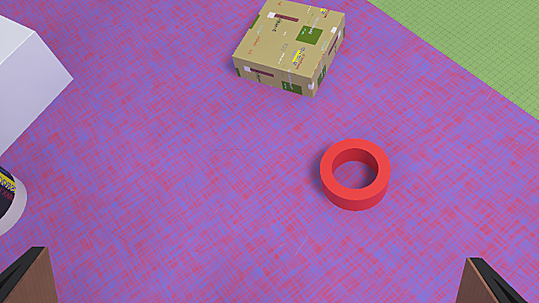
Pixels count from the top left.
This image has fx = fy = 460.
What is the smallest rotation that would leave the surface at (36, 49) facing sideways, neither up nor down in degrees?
0
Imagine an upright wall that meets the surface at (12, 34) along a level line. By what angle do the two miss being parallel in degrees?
90
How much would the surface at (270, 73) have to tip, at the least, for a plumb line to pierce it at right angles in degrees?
90
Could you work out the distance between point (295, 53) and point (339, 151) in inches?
3.6
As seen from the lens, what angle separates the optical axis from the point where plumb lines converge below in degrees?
31
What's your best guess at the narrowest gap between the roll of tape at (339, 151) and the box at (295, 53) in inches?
2.2
